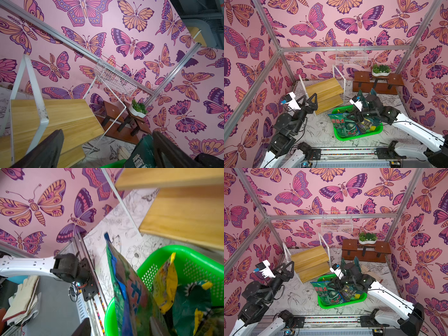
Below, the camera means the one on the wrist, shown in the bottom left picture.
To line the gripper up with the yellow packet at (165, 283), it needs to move 3.3in right.
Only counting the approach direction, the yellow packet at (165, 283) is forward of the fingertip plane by 4.1in.
